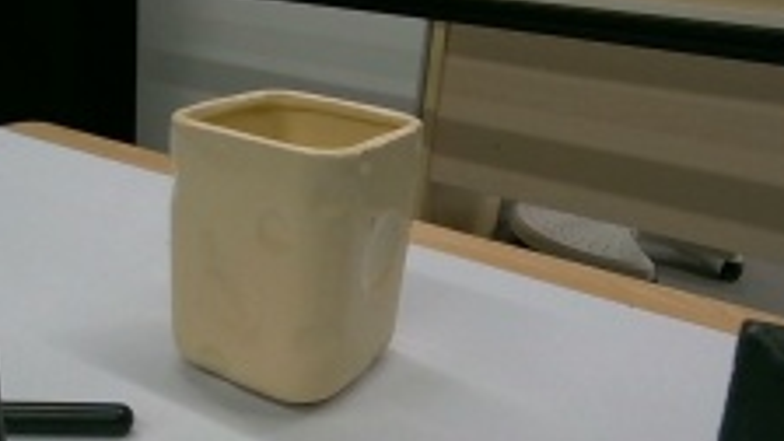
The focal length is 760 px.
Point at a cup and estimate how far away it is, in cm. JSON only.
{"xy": [299, 187], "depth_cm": 26.2}
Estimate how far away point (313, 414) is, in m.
0.307
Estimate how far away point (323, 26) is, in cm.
159.5
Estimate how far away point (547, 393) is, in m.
0.331
